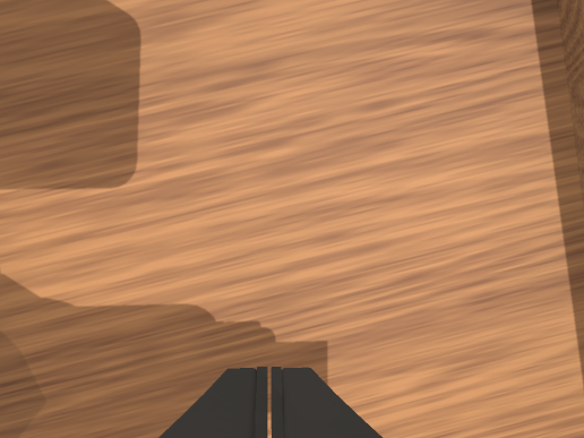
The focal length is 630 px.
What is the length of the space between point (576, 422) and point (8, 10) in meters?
0.176

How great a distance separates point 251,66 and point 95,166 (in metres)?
0.043

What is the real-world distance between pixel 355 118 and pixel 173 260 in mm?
56

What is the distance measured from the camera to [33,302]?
150mm

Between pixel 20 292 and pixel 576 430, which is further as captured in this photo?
pixel 576 430

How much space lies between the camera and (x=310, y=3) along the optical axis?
0.145m

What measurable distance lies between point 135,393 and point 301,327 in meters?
0.045

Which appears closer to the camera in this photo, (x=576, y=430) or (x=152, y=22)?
(x=152, y=22)

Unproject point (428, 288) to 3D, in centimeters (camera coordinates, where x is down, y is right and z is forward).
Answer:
(1.8, 3.5, 16.0)

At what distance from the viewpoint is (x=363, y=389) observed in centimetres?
16.3

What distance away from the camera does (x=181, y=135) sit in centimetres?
14.7

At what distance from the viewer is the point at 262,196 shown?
0.498 feet

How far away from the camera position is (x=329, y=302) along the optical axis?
158 mm

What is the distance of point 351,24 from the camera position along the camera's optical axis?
14.7 cm

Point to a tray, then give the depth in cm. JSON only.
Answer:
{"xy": [283, 217], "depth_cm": 15.3}

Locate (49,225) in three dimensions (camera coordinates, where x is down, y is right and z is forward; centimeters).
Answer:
(0.2, -5.7, 14.8)

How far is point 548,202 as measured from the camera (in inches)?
6.27
